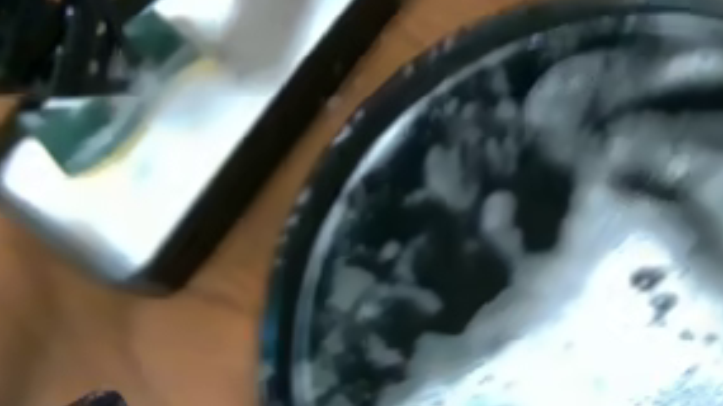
How much farther the surface at (x=6, y=161) is than the surface at (x=237, y=189) from the camera: ninety-two millimetres.
The estimated distance from the surface at (x=417, y=323) to the surface at (x=67, y=196) is two hundred sixty-five millimetres.
In this image, the depth of the surface at (x=417, y=323) is roughly four hundred thirty-nine millimetres.
